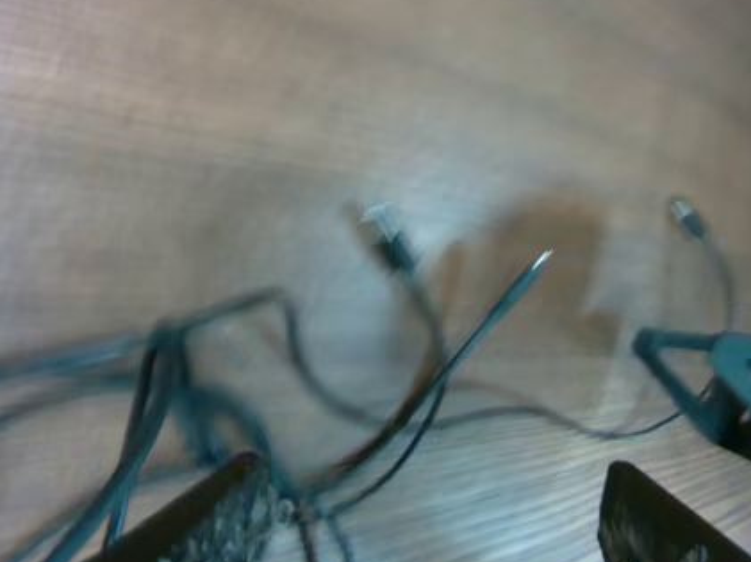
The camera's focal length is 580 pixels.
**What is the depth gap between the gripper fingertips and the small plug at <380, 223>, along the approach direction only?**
6.5 in

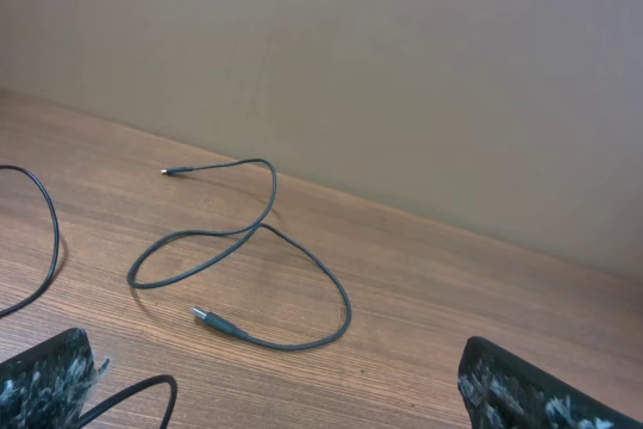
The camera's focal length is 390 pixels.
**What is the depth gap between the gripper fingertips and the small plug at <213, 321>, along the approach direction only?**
6.9 in

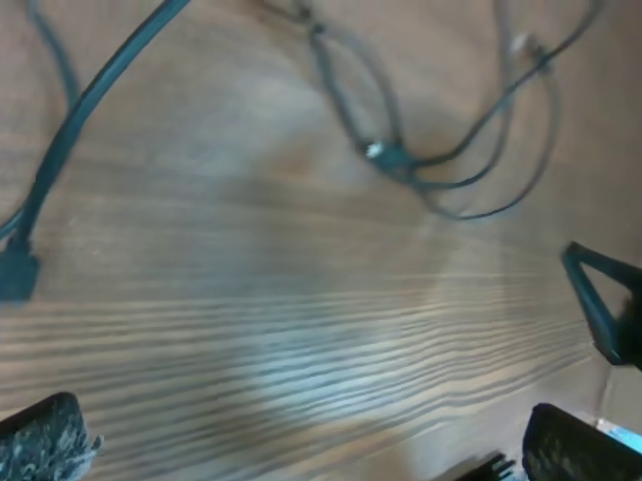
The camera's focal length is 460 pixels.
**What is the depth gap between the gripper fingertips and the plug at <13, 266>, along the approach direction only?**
3.2 in

